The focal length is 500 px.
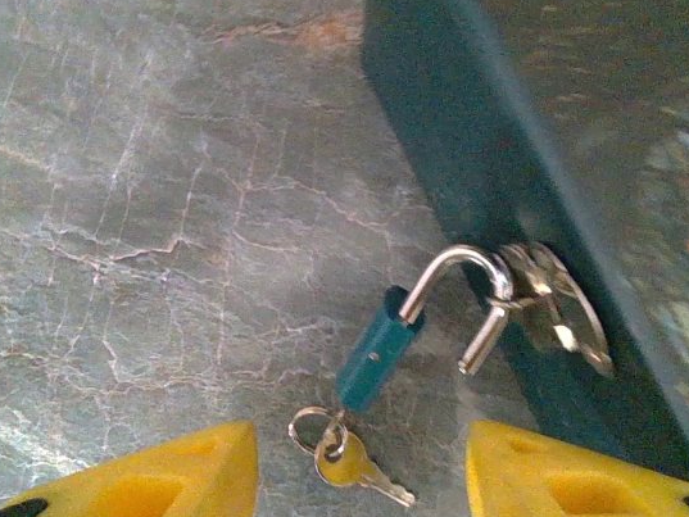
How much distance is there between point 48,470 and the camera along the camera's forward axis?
0.443 ft

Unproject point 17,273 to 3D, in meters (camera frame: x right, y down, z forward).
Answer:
(-0.090, 0.004, 0.139)

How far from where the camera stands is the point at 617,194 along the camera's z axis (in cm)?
6.7

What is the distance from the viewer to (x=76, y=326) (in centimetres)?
13.8

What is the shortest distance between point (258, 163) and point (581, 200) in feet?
0.316

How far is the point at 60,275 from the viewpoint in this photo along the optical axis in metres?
0.139

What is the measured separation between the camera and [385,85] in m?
0.129

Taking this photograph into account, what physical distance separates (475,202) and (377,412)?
6.6 cm

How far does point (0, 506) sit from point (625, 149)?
166mm

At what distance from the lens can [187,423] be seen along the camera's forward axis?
136mm

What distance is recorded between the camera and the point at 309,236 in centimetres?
14.1

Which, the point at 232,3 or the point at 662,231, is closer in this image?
the point at 662,231

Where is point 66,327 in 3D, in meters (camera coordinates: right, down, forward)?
(-0.076, 0.019, 0.138)

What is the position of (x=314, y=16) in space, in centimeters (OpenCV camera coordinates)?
(-0.9, -7.1, 14.7)

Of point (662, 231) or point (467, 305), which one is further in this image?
point (467, 305)

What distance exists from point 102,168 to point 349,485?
11.1 centimetres

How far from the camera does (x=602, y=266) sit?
0.066m

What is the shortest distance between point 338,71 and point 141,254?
0.250ft

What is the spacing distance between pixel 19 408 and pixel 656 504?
0.147 m

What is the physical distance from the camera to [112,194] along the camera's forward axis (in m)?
0.141

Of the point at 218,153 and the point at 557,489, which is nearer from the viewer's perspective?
the point at 557,489
